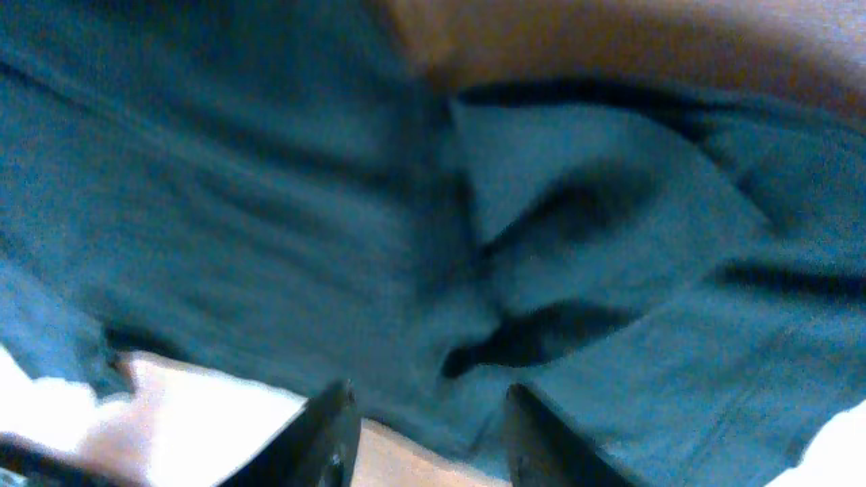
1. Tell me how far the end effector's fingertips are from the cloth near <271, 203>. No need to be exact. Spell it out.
Thirteen centimetres
